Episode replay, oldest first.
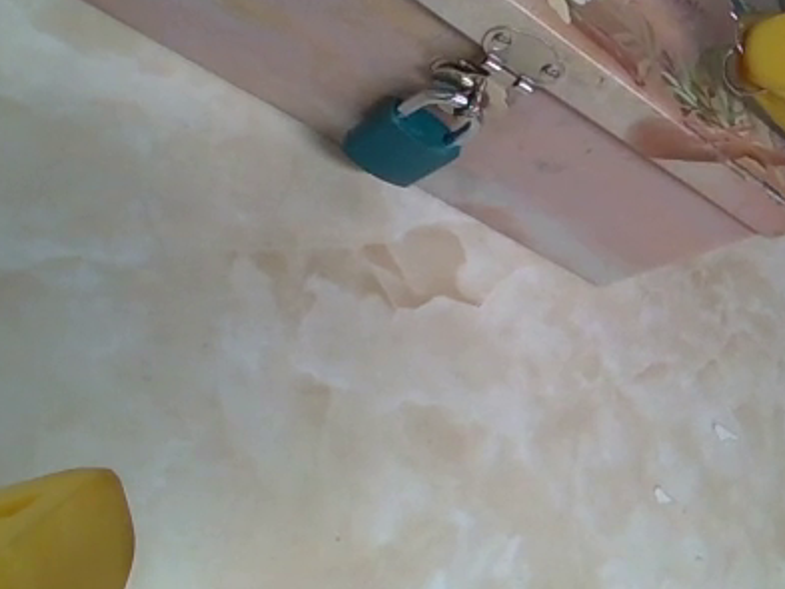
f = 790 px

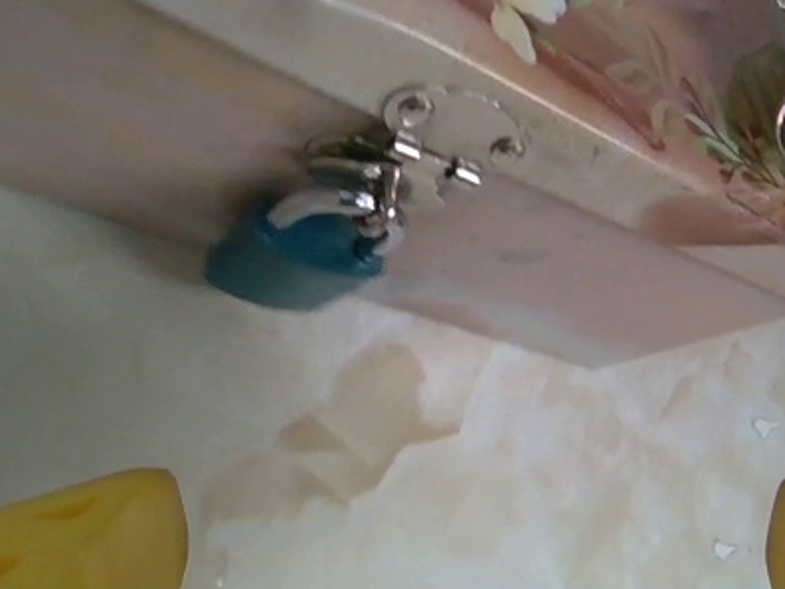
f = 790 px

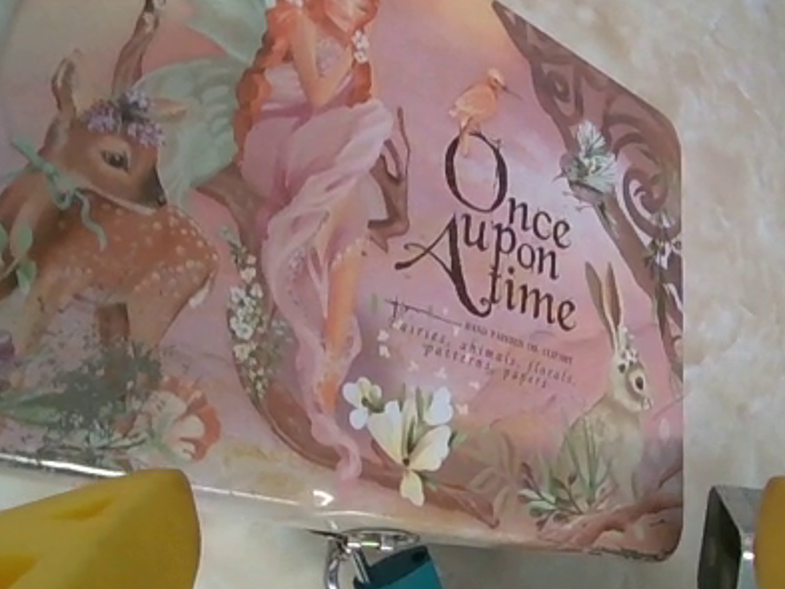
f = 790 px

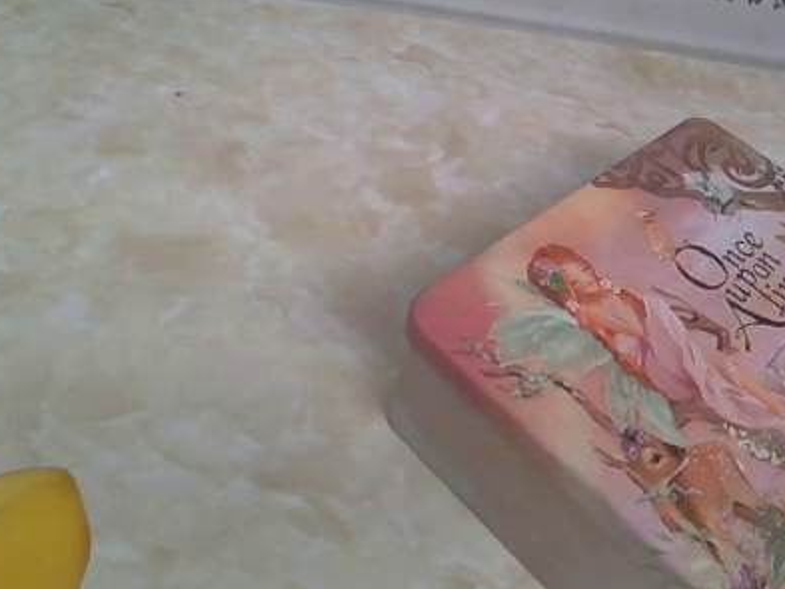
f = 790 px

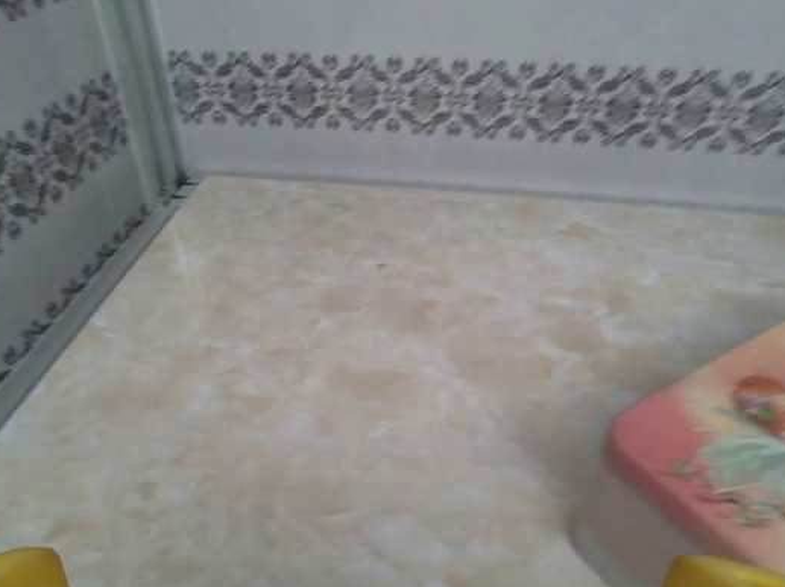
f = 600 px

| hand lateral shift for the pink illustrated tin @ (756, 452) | Right 15.4 centimetres. |
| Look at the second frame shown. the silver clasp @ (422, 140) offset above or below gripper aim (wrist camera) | Up 3.5 centimetres. |
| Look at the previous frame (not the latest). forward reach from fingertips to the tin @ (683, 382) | 19.3 centimetres. |
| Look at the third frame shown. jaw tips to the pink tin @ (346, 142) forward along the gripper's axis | 14.0 centimetres. |
